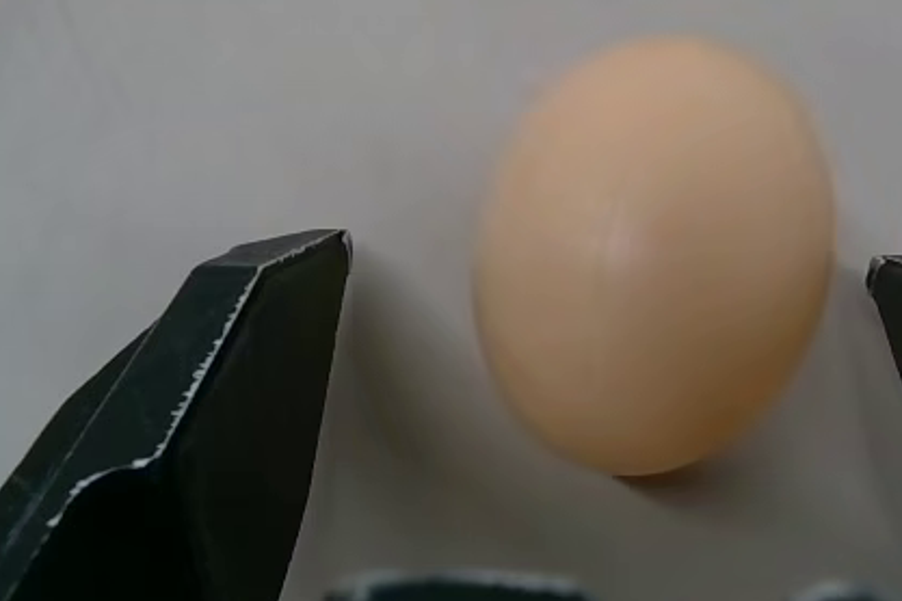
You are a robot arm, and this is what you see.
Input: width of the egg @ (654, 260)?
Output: 1.5 in.
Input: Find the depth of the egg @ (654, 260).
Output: 3.3 in.
